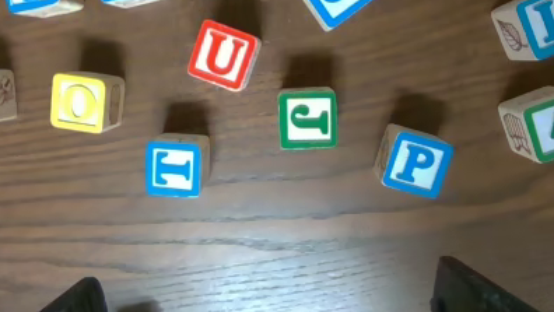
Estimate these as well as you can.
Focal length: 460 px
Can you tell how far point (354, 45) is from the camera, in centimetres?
Around 25.9 centimetres
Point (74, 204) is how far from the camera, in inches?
Around 11.3 inches
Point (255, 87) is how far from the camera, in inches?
Around 10.5 inches
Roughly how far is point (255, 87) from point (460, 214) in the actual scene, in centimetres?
Around 14.4 centimetres
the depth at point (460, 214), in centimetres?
Around 27.7 centimetres
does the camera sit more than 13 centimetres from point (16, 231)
Yep
